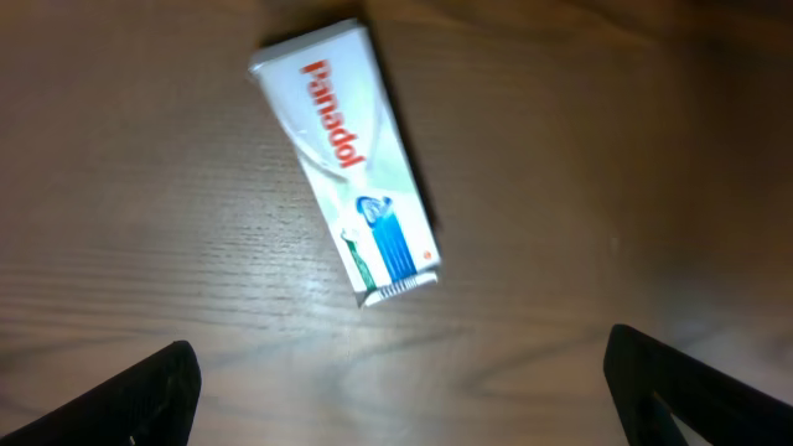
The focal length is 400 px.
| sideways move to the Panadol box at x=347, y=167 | 2.2 cm left. |
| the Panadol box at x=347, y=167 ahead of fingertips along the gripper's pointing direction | 11.0 cm. |
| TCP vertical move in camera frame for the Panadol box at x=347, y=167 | Up. |
